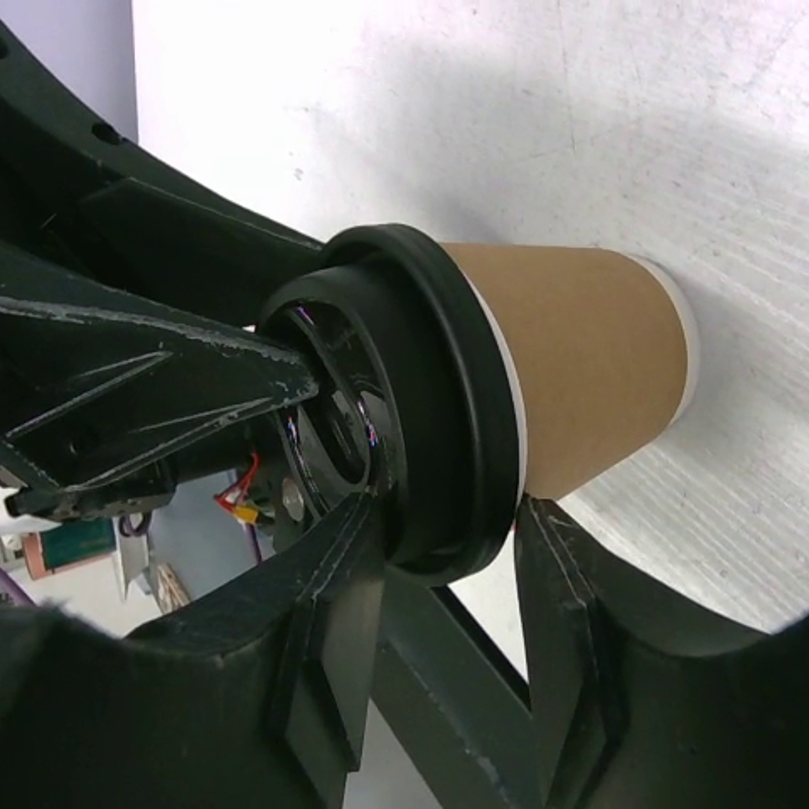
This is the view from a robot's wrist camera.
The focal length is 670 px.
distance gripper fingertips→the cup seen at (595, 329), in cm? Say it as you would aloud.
Five centimetres.
